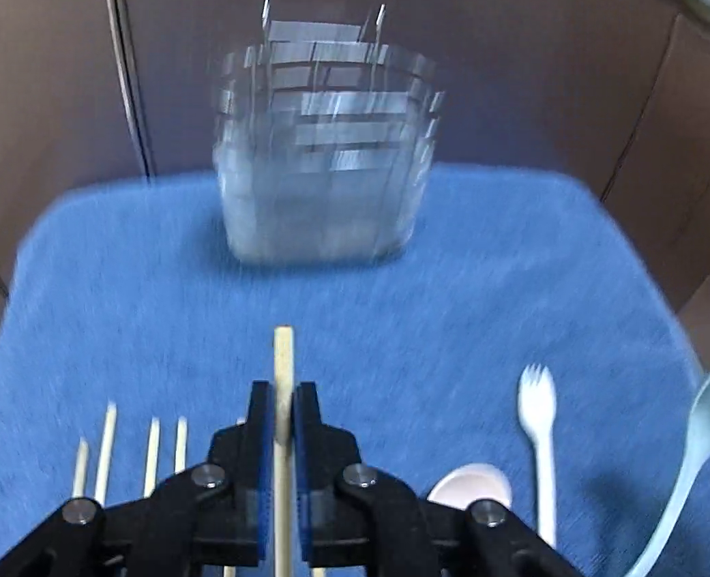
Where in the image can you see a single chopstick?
[283,361]

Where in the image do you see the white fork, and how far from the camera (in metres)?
(538,436), 0.234 metres

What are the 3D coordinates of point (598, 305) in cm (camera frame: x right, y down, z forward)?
(21.5, 1.5, 32.2)

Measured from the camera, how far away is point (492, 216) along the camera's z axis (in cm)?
37.3

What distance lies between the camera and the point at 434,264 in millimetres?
324

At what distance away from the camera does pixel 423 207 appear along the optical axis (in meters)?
0.37

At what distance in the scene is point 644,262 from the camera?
66.8cm

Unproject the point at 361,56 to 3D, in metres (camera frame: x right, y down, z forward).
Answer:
(0.012, -0.195, 0.316)

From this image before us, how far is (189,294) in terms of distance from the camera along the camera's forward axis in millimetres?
276

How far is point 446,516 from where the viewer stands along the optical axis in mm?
73

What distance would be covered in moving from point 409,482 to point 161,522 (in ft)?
0.59

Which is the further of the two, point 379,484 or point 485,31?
point 485,31

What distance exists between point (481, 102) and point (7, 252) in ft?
1.86

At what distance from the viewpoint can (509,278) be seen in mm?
326

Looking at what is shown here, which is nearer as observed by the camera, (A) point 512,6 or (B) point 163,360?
(B) point 163,360

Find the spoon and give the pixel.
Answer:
(692, 451)

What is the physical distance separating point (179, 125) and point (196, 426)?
0.26 metres

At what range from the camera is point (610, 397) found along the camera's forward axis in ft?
0.87

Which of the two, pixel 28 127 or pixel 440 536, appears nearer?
pixel 440 536

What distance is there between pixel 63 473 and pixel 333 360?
0.18 meters
